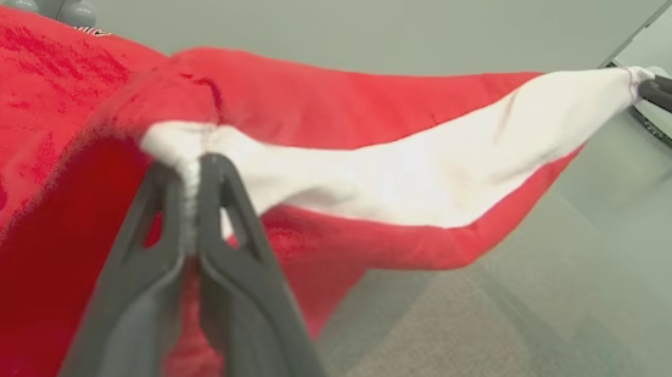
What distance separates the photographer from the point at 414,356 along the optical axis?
1.053ft

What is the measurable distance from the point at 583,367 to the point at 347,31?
0.579m

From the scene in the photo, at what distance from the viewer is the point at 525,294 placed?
0.461 metres

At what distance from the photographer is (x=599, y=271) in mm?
596

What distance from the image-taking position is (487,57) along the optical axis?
3.867 ft

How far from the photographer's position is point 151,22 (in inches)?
25.94

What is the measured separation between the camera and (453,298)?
39.0cm

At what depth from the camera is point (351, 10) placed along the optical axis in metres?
0.855

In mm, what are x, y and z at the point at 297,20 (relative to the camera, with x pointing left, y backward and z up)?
(49, -806, 227)

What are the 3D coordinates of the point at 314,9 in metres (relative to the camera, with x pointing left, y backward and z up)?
(0.026, -0.808, 0.241)

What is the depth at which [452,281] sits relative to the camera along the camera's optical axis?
407 mm

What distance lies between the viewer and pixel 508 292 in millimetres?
445

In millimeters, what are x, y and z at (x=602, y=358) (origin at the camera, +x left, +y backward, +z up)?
(-173, -466, -113)
